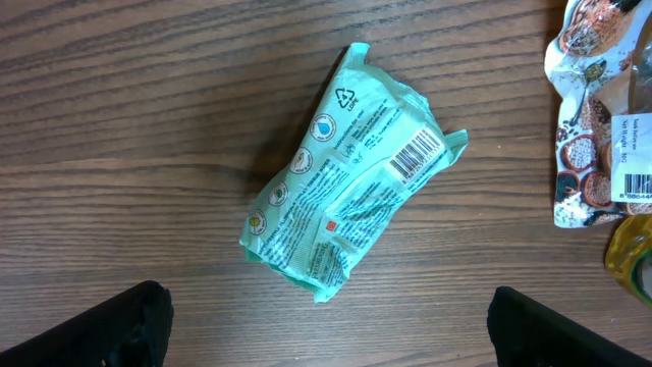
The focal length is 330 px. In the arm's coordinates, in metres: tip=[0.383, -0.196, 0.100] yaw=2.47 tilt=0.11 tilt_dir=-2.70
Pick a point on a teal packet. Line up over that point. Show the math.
Teal packet: pixel (377, 148)
Where the gripper would land: (318, 200)
Gap right in the picture ≈ 0.029 m
Gap up in the picture ≈ 0.024 m
Picture right, in the arm's axes = (cos(yaw), sin(yaw)) = (cos(2.47), sin(2.47)) = (-0.783, 0.622)
Picture up, in the arm's axes = (-sin(yaw), cos(yaw)) = (-0.622, -0.783)
Move = gap right × picture right + gap up × picture up = 0.029 × (-0.783, 0.622) + 0.024 × (-0.622, -0.783) = (-0.038, -0.001) m
Goal = tip + move = (0.383, -0.196) + (-0.038, -0.001) = (0.345, -0.197) m
Distance to move = √((-0.038)² + (-0.001)²) = 0.038 m
Lined up already (within 0.02 m)? 0.038 ≥ 0.02, so no
